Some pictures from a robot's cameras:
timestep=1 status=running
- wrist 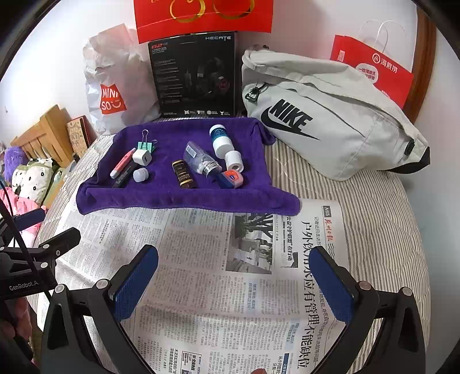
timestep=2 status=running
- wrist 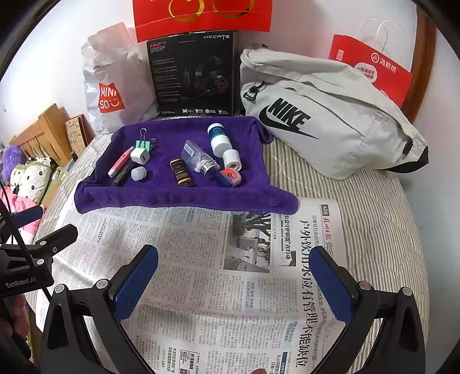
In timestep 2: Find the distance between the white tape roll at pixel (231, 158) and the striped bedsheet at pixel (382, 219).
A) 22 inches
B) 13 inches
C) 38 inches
B

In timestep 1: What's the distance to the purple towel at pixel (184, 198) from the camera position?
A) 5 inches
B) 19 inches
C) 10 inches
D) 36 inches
C

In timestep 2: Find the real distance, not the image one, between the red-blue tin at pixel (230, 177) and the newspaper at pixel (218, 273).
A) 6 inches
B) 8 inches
A

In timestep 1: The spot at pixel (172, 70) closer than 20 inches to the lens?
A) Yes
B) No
A

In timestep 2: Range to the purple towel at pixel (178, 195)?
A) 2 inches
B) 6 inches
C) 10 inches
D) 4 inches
C

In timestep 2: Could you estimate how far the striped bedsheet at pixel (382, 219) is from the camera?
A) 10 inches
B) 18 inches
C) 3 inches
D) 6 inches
A

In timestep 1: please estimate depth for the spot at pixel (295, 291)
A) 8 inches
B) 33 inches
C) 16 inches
A

